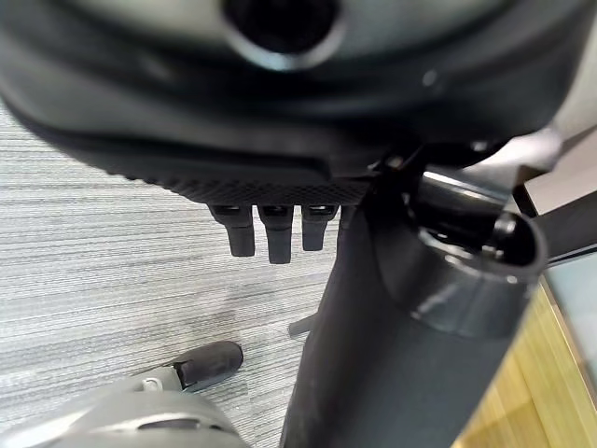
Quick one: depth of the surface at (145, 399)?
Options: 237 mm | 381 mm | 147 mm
147 mm
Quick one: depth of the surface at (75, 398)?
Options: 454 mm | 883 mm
454 mm
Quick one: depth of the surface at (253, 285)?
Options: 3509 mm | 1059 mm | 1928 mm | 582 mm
582 mm
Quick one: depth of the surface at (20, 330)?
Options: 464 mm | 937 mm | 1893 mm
464 mm
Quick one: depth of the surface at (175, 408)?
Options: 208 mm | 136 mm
136 mm
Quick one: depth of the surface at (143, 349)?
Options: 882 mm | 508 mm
508 mm
